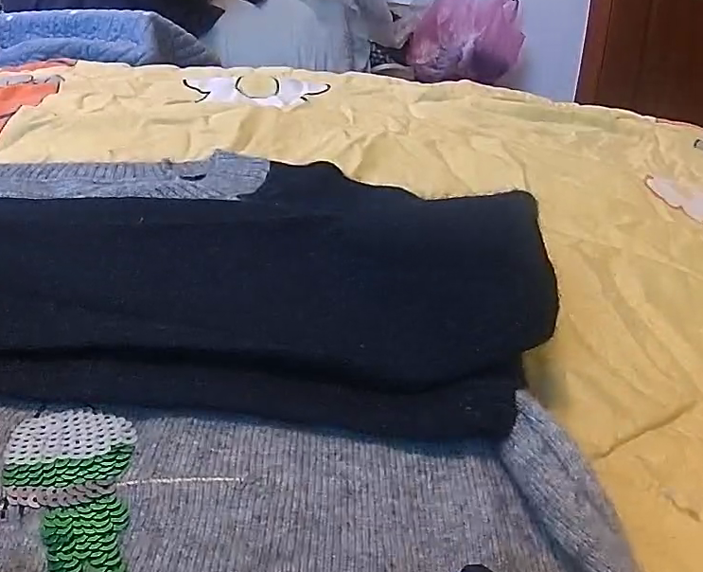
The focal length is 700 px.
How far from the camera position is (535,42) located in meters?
2.074

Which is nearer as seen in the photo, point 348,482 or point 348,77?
point 348,482

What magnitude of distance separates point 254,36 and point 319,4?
0.603 feet

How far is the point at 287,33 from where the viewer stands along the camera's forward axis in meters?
1.616

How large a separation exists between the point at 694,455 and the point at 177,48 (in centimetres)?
72.8

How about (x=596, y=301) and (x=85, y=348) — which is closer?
(x=85, y=348)

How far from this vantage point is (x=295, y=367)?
190 mm

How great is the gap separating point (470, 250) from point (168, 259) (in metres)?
0.096

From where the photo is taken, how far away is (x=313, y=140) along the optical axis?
15.31 inches

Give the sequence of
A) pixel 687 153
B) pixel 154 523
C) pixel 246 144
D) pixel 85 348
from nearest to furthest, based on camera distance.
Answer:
1. pixel 154 523
2. pixel 85 348
3. pixel 246 144
4. pixel 687 153

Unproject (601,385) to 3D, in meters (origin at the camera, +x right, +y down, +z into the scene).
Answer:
(0.082, 0.029, 0.218)

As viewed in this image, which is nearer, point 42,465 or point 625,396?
point 42,465

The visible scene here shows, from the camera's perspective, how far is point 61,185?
0.311m

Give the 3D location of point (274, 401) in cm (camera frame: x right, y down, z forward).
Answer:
(-2.0, 3.0, 18.2)

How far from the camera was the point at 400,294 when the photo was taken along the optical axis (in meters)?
0.206

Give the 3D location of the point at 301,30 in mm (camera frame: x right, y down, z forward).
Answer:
(-101, -617, 1623)

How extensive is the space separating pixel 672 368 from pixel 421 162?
0.613 ft

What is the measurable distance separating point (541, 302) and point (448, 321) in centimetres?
2.8

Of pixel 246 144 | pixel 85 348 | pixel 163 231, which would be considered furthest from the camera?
pixel 246 144

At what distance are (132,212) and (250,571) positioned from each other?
16.5 centimetres

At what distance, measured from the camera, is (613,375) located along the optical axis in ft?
0.734

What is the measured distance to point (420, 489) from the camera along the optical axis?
164 millimetres

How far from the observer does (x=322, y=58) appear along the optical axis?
1644 millimetres
